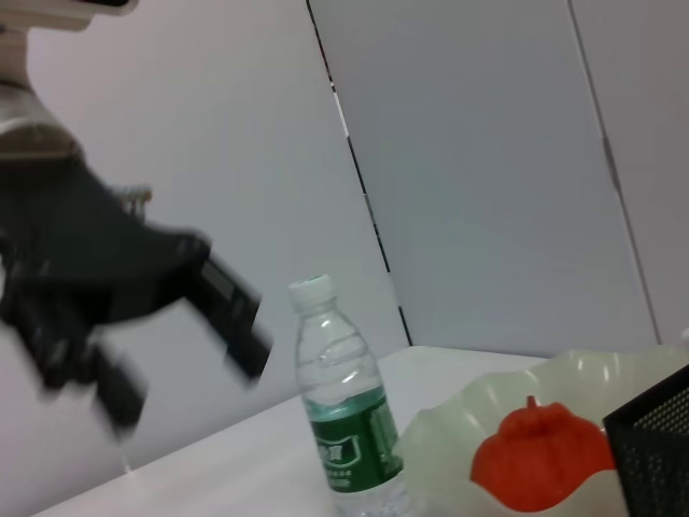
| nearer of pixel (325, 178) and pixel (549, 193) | pixel (549, 193) |
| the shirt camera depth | not in this picture |
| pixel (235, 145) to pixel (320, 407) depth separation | 0.387 m |
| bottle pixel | (341, 410) |
